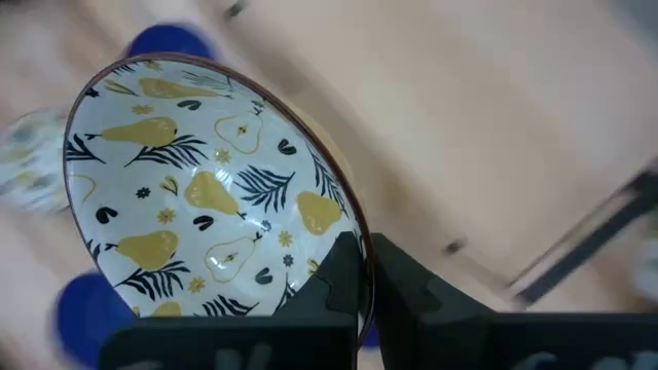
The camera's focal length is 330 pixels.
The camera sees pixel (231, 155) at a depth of 139 mm.
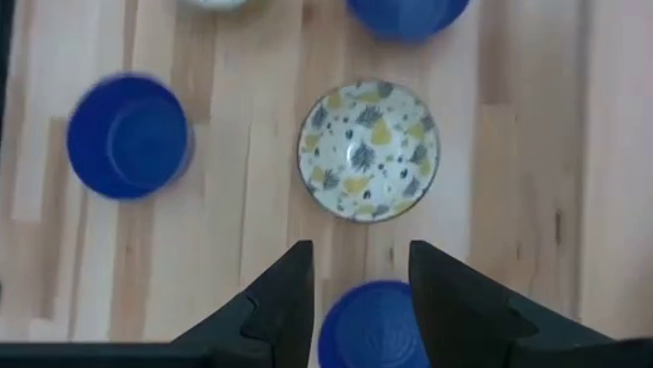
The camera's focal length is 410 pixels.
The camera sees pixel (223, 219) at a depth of 399 mm.
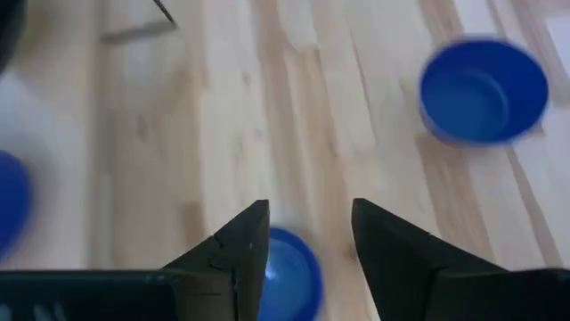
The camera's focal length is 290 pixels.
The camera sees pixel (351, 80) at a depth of 373 mm.
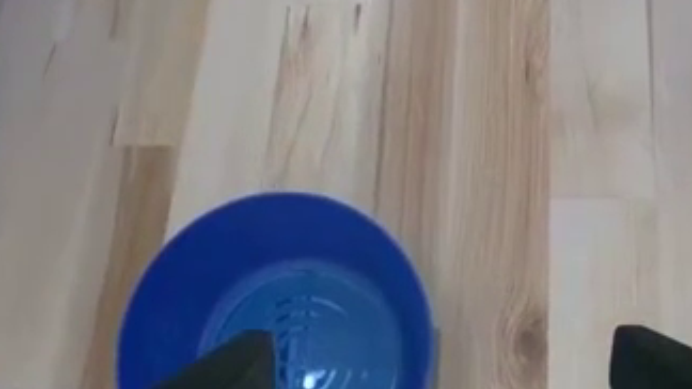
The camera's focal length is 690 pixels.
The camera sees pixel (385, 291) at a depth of 286 mm.
